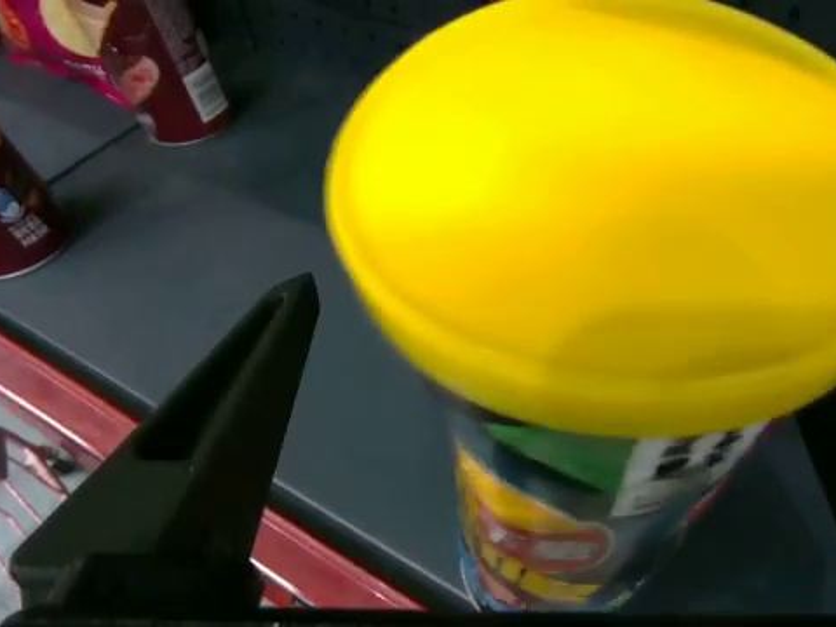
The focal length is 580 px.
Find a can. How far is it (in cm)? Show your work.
Position in the image: (154, 42)
Endpoints: (118, 86), (205, 42)
Span in the image = √((205 - 118)² + (86 - 42)²) = 97 px
Real span ≈ 5.9 cm
Depth = focal length × real span / span in the image = 580 × 5.9 / 97 = 35.3 cm
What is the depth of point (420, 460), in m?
0.251
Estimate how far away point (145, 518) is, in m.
0.067
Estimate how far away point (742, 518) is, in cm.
23.7
